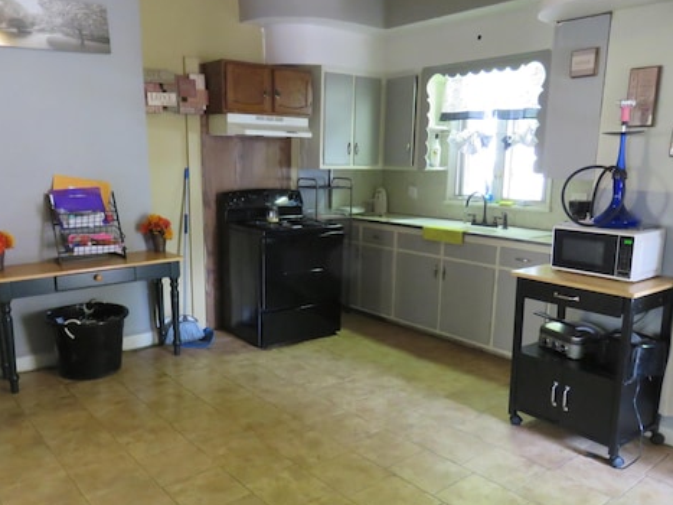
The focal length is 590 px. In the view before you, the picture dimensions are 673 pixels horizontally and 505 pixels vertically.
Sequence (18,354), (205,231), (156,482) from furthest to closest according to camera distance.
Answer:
1. (205,231)
2. (18,354)
3. (156,482)

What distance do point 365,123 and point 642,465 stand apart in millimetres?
3411

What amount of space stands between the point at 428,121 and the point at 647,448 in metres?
2.98

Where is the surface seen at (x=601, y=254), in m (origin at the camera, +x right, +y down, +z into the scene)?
(1.33, 0.01, 3.00)

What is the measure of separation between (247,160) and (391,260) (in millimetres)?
1465

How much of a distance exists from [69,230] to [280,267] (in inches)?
57.8

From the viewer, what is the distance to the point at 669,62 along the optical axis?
3.03 m

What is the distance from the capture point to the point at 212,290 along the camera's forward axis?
191 inches

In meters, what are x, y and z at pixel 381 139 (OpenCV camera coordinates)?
(0.40, -1.01, 5.34)

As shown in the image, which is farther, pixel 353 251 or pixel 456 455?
pixel 353 251

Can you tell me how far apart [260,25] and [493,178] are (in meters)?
2.24

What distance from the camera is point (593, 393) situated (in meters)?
2.93

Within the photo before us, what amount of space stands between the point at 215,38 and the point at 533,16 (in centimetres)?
234

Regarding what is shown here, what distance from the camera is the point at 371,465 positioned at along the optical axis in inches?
112

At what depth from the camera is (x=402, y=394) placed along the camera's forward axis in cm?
368

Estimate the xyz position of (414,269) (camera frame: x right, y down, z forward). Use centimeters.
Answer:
(63, 14, 483)

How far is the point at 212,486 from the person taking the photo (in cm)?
261

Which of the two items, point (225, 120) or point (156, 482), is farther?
point (225, 120)

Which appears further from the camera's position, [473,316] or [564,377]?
[473,316]

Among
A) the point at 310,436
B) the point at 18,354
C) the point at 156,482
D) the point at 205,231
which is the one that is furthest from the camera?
the point at 205,231

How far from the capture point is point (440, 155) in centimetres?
513

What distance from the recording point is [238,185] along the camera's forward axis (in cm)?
487

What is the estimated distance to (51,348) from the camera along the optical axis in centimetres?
400
